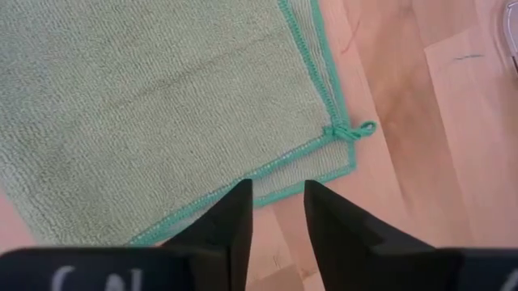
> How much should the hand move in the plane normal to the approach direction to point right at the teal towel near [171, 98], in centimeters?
Go 6.4 cm left and 2.6 cm up.
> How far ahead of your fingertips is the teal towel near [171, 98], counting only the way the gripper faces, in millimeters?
Estimated 66 mm.
